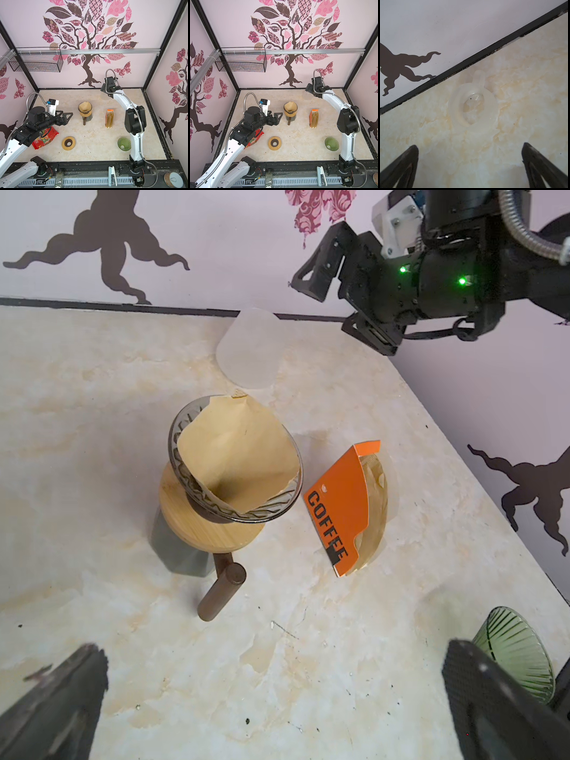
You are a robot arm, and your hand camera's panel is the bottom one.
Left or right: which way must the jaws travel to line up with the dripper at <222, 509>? Left, I think.
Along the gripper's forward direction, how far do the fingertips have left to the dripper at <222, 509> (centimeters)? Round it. 15 centimeters along the approach axis.
